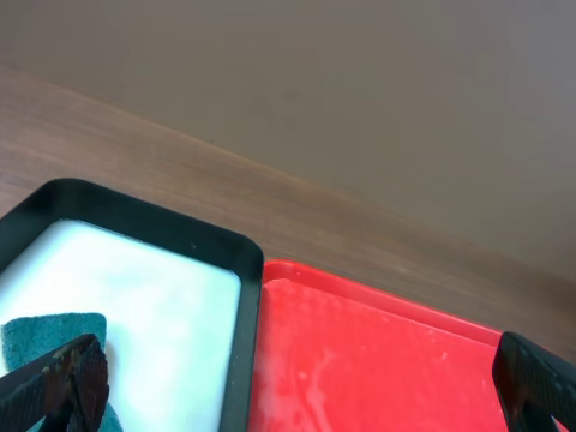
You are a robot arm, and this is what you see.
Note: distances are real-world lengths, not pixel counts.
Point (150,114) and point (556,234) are twenty-nine inches apart.
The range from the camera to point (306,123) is twenty-three inches.
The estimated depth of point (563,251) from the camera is twenty-eight inches.
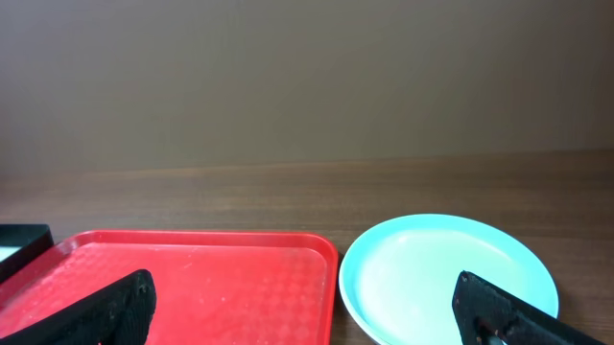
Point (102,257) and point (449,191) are twenty inches apart.
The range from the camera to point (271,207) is twenty inches.
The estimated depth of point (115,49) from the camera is twenty-four inches.
